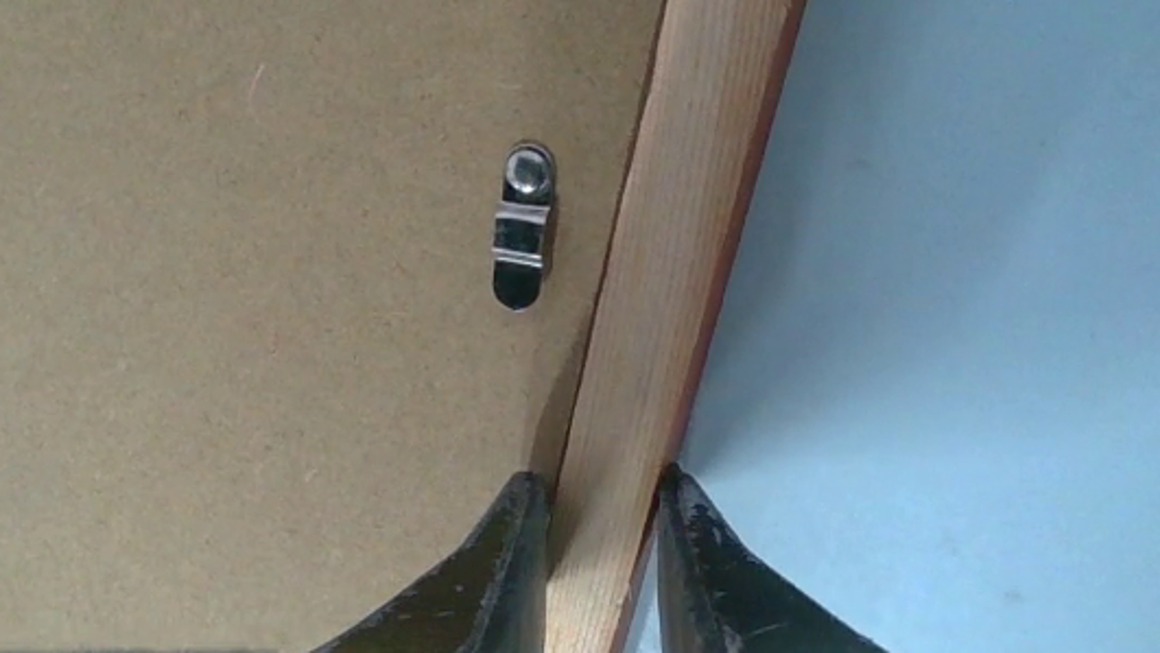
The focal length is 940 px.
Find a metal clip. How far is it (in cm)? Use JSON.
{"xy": [527, 202], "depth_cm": 14.0}
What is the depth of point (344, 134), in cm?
14.4
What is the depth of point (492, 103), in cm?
13.6
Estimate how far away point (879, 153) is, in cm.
12.7
